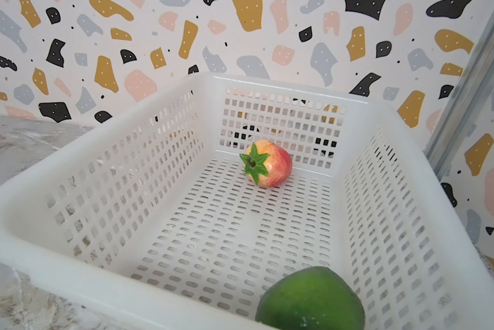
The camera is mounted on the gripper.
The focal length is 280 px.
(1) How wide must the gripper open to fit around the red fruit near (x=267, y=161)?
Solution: Roughly 57 millimeters.
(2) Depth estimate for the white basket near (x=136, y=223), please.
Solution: Looks like 266 millimeters.
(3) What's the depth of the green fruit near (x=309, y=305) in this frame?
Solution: About 179 millimeters from the camera.
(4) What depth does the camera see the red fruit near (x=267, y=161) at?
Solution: The camera is 332 millimeters from the red fruit near (x=267, y=161).
